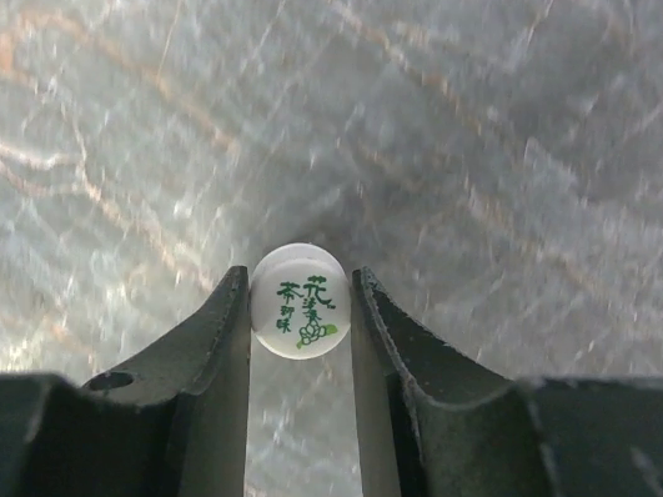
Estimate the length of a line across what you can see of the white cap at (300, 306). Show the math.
True size ≈ 3.3 cm
Opposite edges: (300, 244), (300, 359)
Size in pixels = 359 − 244 = 115 px
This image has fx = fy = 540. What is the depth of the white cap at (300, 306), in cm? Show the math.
Depth = focal length × true size ÷ size in pixels = 540 × 3.3 ÷ 115 = 15.5 cm
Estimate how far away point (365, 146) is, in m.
0.155
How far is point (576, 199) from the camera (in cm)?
16.1
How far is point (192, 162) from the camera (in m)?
0.156
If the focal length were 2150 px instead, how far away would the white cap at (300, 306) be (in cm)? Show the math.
Depth = focal length × true size ÷ size in pixels = 2150 × 3.3 ÷ 115 = 61.7 cm
